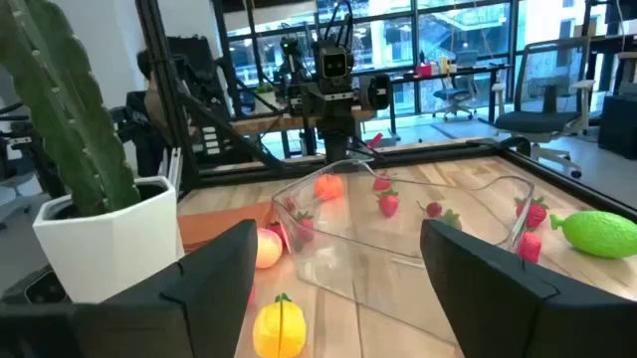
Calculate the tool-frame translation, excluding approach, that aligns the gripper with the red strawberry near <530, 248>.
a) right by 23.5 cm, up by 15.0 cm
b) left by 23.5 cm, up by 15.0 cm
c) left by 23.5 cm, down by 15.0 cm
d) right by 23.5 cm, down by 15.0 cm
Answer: d
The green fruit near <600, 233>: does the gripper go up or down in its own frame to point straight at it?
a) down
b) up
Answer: a
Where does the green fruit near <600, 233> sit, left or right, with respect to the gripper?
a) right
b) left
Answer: a
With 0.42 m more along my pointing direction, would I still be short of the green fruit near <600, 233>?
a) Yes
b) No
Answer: b
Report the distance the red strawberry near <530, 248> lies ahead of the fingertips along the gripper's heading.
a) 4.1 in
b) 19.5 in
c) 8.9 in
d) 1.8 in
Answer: c
